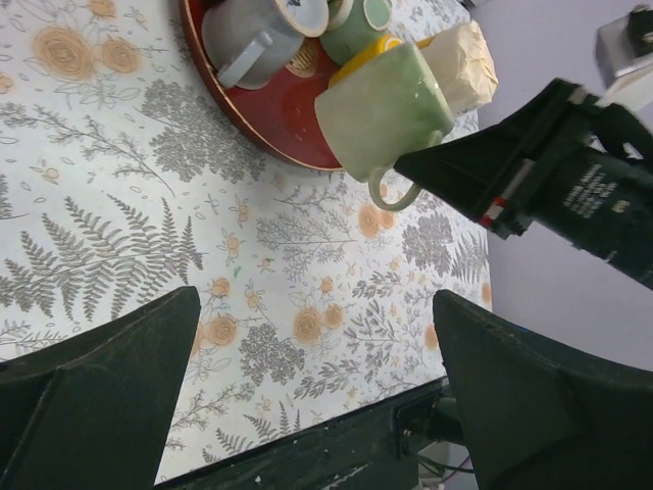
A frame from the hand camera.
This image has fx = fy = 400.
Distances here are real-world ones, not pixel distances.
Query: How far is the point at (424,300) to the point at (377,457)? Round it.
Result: 23 cm
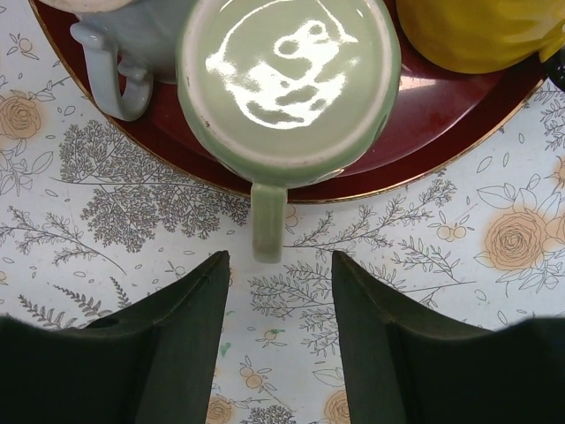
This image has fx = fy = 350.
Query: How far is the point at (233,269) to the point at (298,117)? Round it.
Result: 15 cm
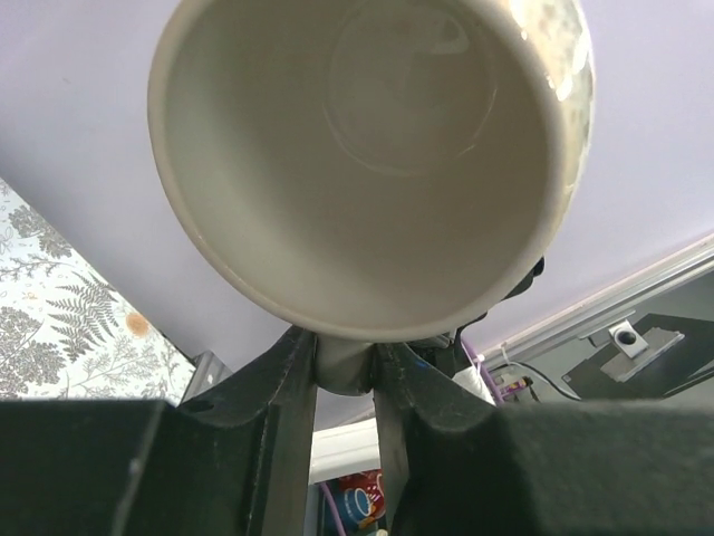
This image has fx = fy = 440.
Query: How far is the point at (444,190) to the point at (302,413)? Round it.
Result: 7 cm
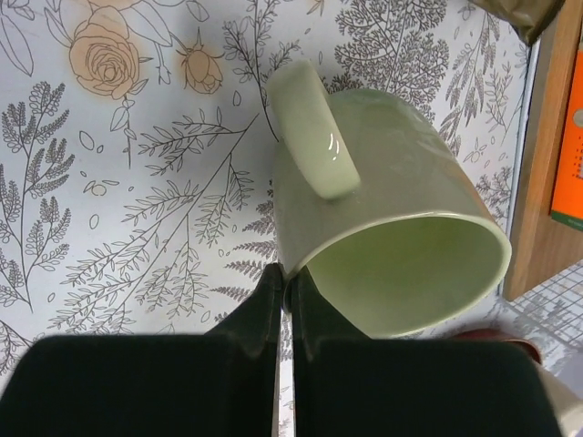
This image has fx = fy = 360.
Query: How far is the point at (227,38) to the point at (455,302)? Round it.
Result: 16 cm
